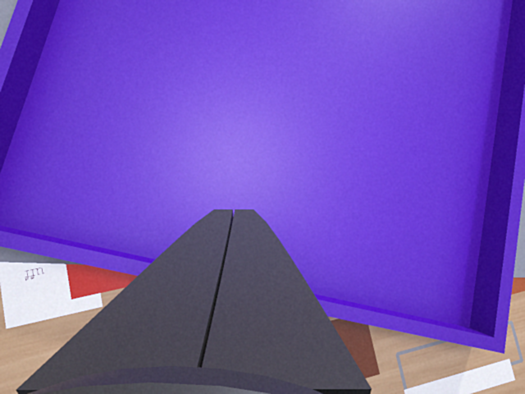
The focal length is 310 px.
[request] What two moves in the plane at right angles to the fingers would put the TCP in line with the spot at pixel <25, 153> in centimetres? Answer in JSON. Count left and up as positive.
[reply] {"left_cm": 10.8, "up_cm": 1.3}
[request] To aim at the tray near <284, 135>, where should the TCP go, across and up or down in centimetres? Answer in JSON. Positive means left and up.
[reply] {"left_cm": -2.3, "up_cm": 1.7}
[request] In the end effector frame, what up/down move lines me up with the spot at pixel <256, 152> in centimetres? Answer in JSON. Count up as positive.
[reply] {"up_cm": 1.0}
